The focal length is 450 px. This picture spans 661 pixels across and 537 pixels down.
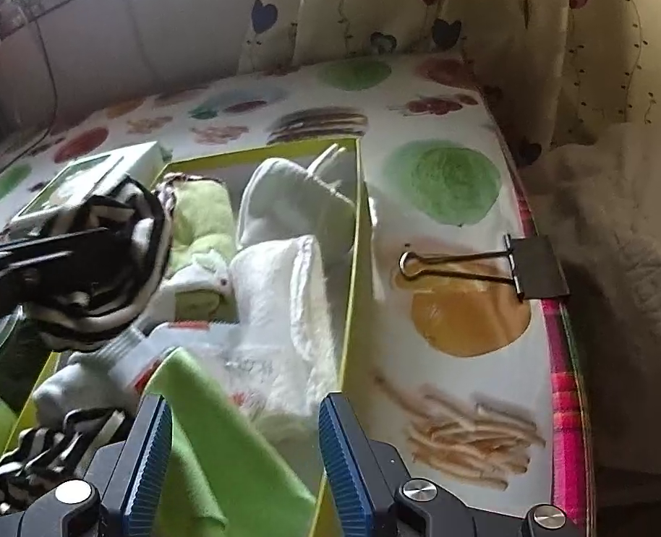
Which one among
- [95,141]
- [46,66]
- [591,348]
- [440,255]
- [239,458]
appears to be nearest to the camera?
[239,458]

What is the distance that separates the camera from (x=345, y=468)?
0.282ft

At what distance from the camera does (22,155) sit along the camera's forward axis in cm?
56.2

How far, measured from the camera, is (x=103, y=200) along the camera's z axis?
14.9 centimetres

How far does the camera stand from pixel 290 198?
245mm

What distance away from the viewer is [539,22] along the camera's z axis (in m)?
0.44

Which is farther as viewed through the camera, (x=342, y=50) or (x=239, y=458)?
(x=342, y=50)

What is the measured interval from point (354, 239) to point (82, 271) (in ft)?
0.47

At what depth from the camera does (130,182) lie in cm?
16.5

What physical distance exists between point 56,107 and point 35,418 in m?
0.70

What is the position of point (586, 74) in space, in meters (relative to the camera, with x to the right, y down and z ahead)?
(0.385, -0.278, 0.526)

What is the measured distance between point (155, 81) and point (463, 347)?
2.115 feet

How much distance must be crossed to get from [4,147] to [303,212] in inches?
28.00

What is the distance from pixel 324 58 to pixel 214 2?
18.5 centimetres

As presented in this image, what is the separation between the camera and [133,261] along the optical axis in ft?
0.48

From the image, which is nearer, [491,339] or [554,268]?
[491,339]

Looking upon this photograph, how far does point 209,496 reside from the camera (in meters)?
0.13

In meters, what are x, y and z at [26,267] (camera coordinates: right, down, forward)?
(-0.091, -0.001, 0.112)

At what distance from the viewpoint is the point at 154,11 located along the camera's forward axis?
1.835ft

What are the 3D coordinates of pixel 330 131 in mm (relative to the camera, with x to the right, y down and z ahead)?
(3, -124, 392)

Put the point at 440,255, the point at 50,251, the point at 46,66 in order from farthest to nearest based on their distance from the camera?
1. the point at 46,66
2. the point at 440,255
3. the point at 50,251

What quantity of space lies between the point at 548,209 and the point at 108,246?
507mm
